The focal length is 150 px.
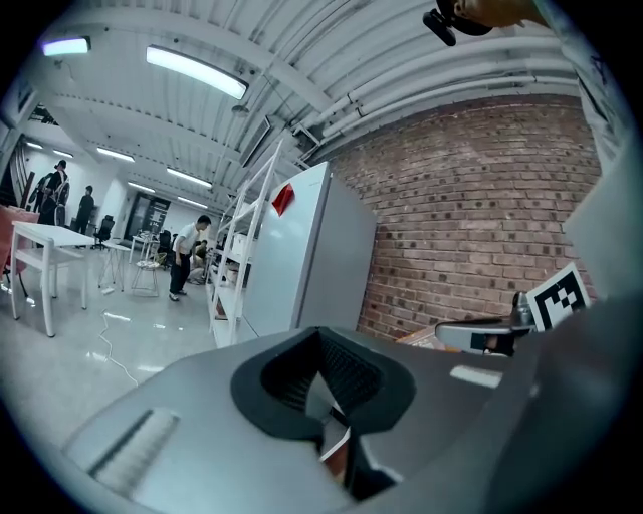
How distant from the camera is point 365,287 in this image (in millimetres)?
919

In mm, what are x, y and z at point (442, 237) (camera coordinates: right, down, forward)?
(689, -101, 710)

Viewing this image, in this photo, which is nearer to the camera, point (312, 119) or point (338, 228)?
point (338, 228)

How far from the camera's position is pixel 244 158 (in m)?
2.168

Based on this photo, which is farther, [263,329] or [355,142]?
[355,142]

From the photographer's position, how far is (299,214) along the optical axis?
2.062 ft

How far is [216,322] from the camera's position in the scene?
151.3 centimetres

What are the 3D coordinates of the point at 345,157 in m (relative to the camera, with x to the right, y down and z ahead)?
(0.283, -1.082, 1.484)

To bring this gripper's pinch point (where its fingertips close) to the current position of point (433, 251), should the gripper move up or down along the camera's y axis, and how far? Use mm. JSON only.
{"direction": "up", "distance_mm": 75}

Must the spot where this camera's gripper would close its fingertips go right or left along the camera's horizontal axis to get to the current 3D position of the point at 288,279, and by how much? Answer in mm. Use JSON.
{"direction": "left", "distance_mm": 127}

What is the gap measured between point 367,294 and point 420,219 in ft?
1.943

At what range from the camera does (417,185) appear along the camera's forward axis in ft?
2.839

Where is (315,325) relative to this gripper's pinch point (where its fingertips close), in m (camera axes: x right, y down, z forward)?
(-0.023, 0.255, 0.518)

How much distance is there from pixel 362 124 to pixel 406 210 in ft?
4.107

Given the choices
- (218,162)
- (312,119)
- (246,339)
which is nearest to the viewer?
(246,339)

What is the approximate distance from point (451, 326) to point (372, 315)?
2.763 feet

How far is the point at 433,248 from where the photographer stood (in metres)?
0.737

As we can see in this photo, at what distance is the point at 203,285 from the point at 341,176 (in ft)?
12.933

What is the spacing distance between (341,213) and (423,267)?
557 millimetres

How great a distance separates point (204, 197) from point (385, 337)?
18.956 ft

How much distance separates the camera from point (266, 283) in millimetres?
695

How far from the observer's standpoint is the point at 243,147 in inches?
88.84

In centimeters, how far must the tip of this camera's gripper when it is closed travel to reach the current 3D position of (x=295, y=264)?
47.1

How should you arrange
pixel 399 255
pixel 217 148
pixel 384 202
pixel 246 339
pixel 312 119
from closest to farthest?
pixel 246 339 < pixel 399 255 < pixel 384 202 < pixel 312 119 < pixel 217 148

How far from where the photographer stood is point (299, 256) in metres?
0.566

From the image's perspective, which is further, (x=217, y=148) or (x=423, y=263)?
(x=217, y=148)

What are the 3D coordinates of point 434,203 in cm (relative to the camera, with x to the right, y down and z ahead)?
(70.2, -31.9, 76.9)
